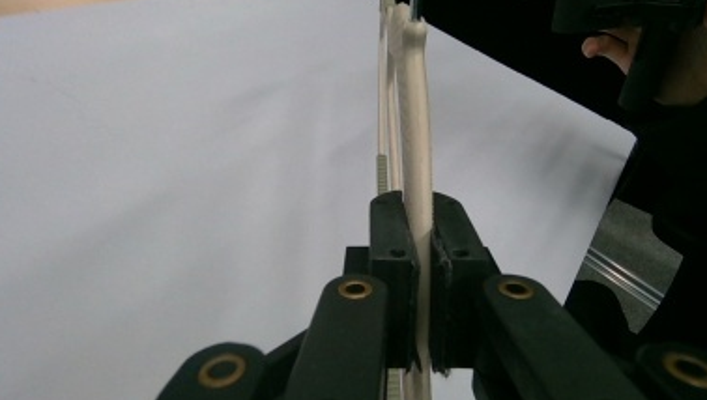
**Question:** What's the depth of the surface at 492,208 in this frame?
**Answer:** About 32.8 cm

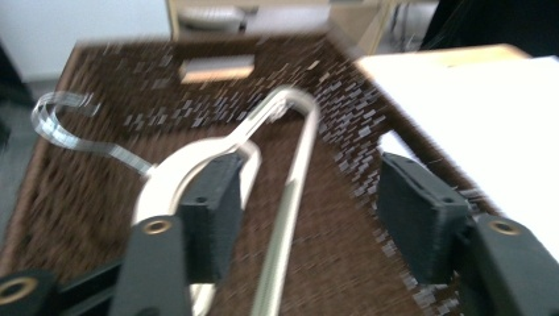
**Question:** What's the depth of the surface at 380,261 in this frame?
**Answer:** About 26.7 cm

